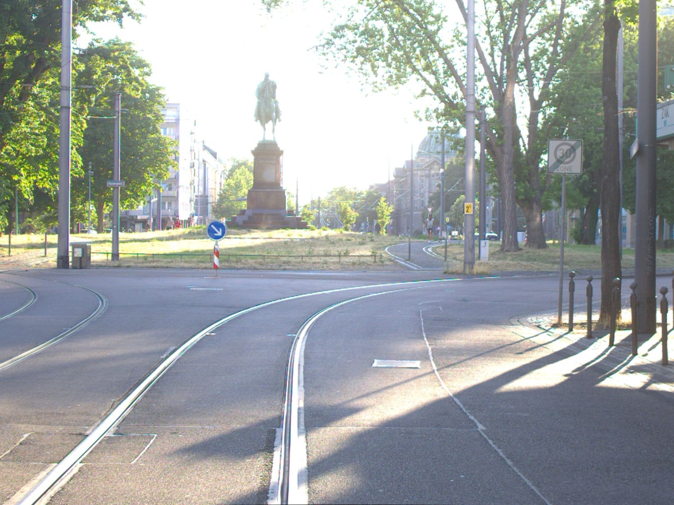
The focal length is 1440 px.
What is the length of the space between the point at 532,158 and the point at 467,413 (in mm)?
59152

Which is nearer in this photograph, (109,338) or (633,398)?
(633,398)

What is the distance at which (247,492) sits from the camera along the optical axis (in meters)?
8.55

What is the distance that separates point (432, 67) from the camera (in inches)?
2868

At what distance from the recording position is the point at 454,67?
2797 inches

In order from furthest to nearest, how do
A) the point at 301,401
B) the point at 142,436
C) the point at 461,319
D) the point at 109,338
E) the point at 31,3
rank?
the point at 31,3, the point at 461,319, the point at 109,338, the point at 301,401, the point at 142,436

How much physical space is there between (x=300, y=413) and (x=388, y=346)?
6881mm

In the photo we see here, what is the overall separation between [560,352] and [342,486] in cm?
1123

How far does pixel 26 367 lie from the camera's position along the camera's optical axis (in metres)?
15.5

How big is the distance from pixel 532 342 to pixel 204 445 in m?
11.4

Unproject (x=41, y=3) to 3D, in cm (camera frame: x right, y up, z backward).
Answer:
(-1197, 1001, -5834)

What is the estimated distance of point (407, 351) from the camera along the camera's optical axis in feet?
61.6

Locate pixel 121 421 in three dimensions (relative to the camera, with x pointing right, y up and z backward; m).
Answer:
(-1.75, -1.36, -11.75)

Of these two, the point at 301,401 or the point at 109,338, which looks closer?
the point at 301,401

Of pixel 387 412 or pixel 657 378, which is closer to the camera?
pixel 387 412

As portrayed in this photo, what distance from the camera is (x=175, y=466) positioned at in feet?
31.0

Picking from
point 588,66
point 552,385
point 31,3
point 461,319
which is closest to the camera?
point 552,385

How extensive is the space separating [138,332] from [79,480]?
11.9m

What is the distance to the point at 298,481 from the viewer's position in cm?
918

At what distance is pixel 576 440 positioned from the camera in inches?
429

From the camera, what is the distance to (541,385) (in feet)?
48.8

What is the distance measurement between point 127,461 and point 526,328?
1508cm

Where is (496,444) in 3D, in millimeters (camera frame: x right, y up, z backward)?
(1176, -1404, -10628)
